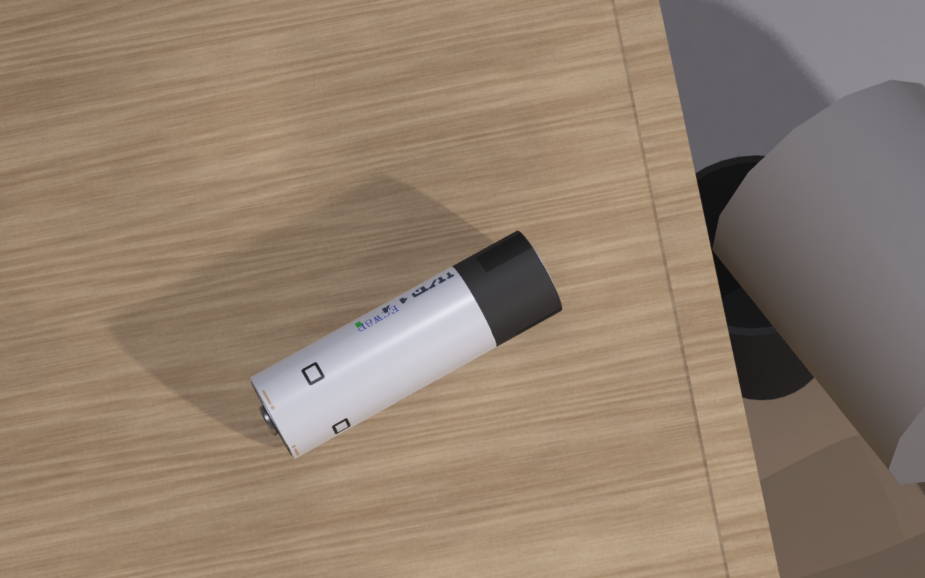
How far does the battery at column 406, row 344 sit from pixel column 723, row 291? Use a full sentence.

From pixel column 723, row 291 to the battery at column 406, row 344 it is 50.7 cm.

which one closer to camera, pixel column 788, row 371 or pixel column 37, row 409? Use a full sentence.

For pixel column 788, row 371 versus pixel column 37, row 409, closer to the camera is pixel column 37, row 409.

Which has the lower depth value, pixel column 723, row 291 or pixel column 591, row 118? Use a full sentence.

In the comparison between pixel column 723, row 291 and pixel column 591, row 118, the closer to the camera is pixel column 591, row 118.

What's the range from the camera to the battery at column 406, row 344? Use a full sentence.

From the lens, the battery at column 406, row 344 is about 58.8 cm away.

